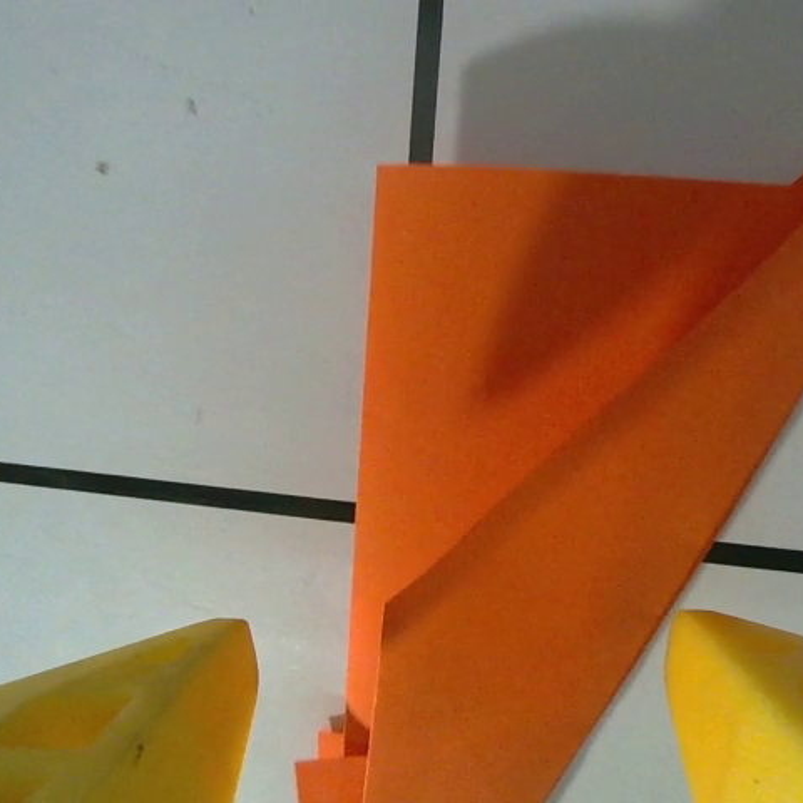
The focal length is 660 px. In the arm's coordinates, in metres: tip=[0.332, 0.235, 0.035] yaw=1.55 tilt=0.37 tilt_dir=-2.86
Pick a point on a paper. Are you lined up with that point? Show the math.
Paper: pixel (598, 347)
Going straight down, the gripper lands at: (464, 619)
Error right in the image ~ 0.021 m
Error up in the image ~ 0.042 m
Image right, in the arm's axes = (cos(yaw), sin(yaw)) = (cos(1.55), sin(1.55)) = (0.021, 1.000)
Image up, in the arm's axes = (-sin(yaw), cos(yaw)) = (-1.000, 0.021)
Move = error right * image right + error up * image up = 0.021 * (0.021, 1.000) + 0.042 * (-1.000, 0.021) = (-0.042, 0.022) m
New position = tip + move = (0.332, 0.235) + (-0.042, 0.022) = (0.290, 0.257) m
Distance to move = sqrt((-0.042)**2 + 0.022**2) = 0.047 m
Lined up (within 0.02 m)? 0.047 >= 0.02, so no
